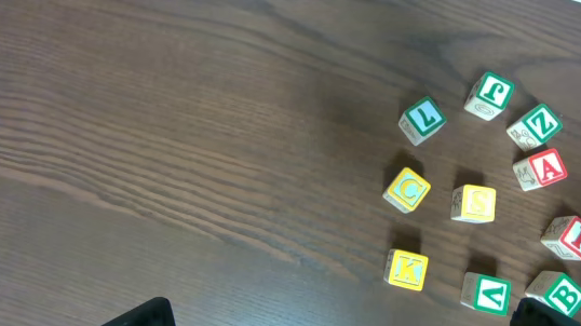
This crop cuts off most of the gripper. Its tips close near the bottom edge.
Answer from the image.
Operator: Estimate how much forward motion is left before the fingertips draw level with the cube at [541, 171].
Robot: It's 22.7 centimeters.
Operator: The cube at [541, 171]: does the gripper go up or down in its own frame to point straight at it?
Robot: It's down in the gripper's frame.
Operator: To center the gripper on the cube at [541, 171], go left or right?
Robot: Right!
